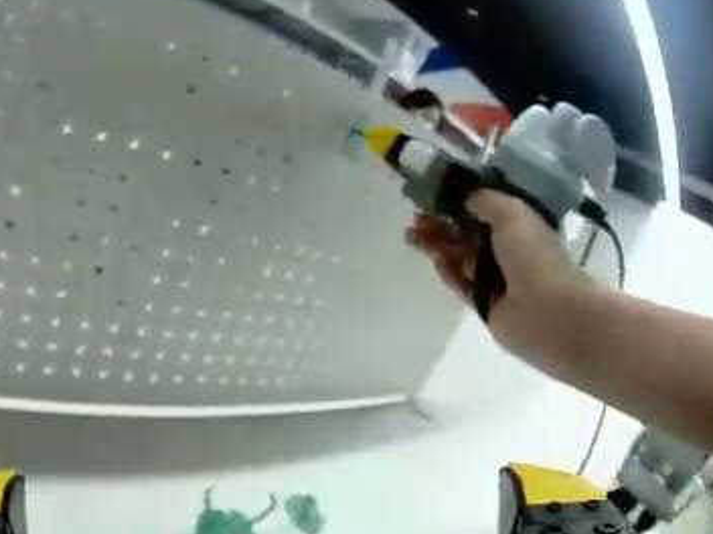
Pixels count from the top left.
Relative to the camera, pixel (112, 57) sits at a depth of 22.9 cm.
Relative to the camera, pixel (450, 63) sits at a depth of 393.7 cm.
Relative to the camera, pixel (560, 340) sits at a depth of 21.2 cm.
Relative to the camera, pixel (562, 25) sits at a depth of 266.9 cm.
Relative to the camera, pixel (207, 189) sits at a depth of 32.0 cm.
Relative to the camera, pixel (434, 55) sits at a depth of 377.2 cm.
